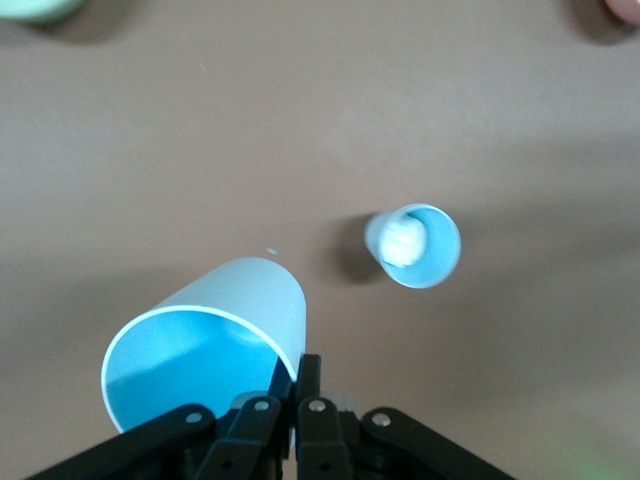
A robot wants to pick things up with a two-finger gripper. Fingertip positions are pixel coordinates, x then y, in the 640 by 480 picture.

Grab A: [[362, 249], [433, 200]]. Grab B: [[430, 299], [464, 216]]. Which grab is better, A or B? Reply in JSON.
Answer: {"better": "A", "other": "slips"}

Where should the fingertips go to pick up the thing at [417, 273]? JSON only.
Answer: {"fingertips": [[377, 274], [408, 198]]}

